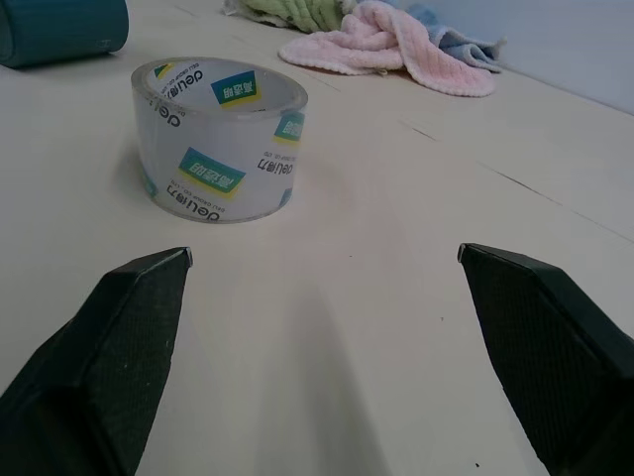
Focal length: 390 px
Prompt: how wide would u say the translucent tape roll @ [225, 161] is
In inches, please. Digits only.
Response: 3.1

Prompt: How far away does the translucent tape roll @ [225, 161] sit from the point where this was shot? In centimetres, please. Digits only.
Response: 18.3

